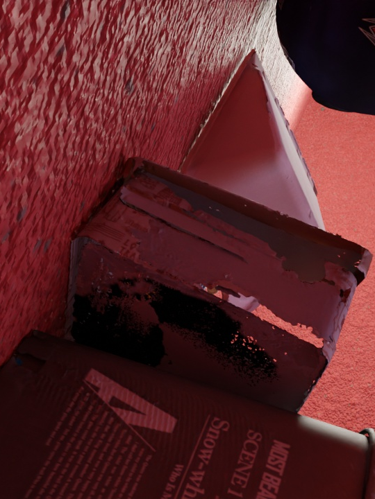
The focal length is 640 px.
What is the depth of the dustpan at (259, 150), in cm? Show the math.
Opposite edges: (179, 170), (323, 228)
Real size ≈ 17.8 cm
Size in pixels = √((323 − 179)² + (228 − 170)²) = 155 px
Distance = focal length × real size ÷ size in pixels = 640 × 17.8 ÷ 155 = 73.5 cm
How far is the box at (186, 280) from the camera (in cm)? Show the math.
Opposite edges: (71, 243), (335, 348)
Real size ≈ 20.5 cm
Size in pixels = √((335 − 71)² + (348 − 243)²) = 284 px
Distance = focal length × real size ÷ size in pixels = 640 × 20.5 ÷ 284 = 46.2 cm
